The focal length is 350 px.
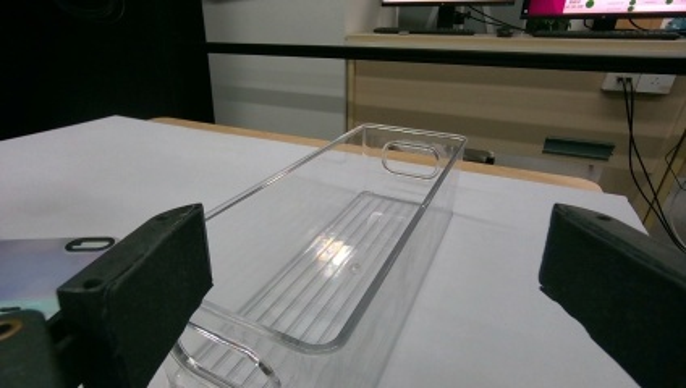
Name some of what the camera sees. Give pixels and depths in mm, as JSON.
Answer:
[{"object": "case", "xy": [31, 267], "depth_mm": 250}, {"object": "wooden cabinet", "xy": [500, 97], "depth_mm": 1294}]

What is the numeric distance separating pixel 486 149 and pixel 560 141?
255 millimetres

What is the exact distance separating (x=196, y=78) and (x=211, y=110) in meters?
0.157

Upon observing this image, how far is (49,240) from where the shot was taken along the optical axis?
0.282 m

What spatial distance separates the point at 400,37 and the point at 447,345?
132.3 cm

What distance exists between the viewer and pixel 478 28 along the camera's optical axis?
184.4 cm

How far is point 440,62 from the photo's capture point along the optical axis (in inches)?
40.87

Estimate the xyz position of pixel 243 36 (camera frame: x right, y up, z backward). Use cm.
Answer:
(-43.8, 69.7, -155.6)

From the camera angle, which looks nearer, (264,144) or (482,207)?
(482,207)

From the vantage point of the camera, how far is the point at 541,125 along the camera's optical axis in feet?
4.182

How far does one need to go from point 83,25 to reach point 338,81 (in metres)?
0.959

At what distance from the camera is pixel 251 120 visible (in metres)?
1.784

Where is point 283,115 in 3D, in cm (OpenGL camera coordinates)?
(-28.0, 37.3, -169.0)

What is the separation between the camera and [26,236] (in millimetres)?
289

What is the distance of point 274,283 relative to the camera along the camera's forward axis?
0.238 m

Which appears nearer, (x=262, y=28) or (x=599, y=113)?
(x=599, y=113)

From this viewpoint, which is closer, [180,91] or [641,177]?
[641,177]

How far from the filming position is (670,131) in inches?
43.89
